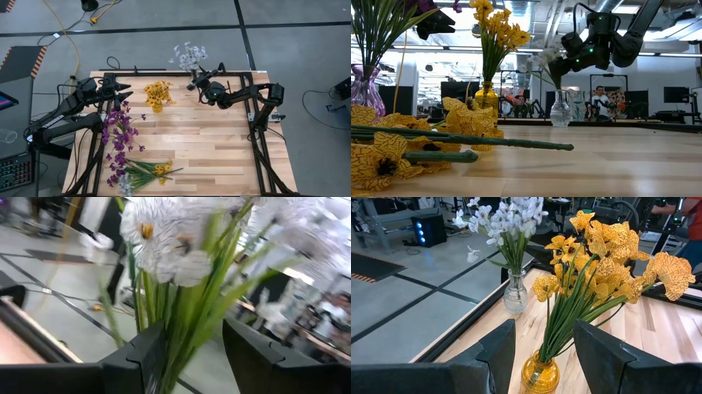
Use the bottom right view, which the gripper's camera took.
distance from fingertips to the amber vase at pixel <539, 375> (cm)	19.4
